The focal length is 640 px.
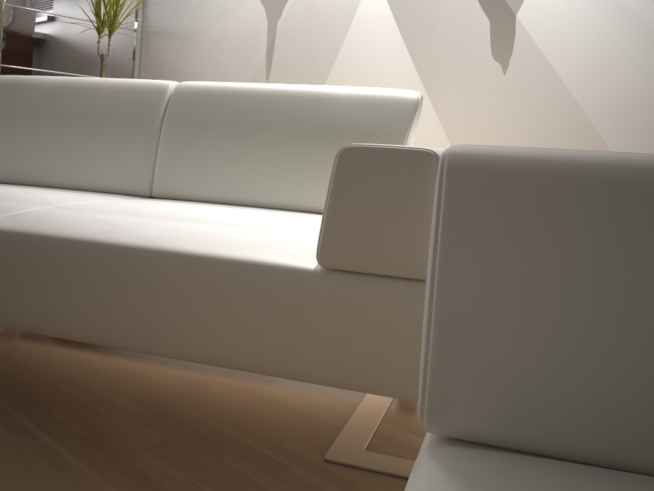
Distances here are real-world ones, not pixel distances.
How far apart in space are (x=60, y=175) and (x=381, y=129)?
969 mm

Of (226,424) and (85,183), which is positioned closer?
(226,424)

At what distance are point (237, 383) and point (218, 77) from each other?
1.95m

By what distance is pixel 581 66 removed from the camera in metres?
1.92

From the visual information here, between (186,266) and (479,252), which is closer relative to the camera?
(479,252)

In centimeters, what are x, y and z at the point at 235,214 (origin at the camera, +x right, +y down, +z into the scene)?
(-21, -7, 147)

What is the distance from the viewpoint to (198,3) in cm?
319

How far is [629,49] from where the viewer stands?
5.99ft

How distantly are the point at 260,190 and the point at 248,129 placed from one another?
174 millimetres

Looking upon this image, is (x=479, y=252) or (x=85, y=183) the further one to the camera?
(x=85, y=183)

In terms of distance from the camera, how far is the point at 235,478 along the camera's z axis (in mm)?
1156

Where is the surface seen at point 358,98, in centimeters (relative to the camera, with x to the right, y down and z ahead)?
(8, -39, 167)

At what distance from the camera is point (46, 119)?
1914 mm

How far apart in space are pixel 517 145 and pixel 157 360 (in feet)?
4.23

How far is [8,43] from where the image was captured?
4208 millimetres

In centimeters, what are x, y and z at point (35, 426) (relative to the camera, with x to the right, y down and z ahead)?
(-56, 34, 129)

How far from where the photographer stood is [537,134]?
6.70 ft

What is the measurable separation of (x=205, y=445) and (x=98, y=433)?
21 centimetres

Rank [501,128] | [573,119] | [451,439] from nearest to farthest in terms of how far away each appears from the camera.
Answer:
1. [451,439]
2. [573,119]
3. [501,128]

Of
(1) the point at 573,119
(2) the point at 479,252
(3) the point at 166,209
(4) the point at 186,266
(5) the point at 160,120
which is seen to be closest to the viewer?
(2) the point at 479,252

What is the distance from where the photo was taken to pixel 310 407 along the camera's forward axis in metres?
1.46

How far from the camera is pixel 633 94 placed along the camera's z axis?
1834 mm

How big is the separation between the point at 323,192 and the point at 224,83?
1.53 feet
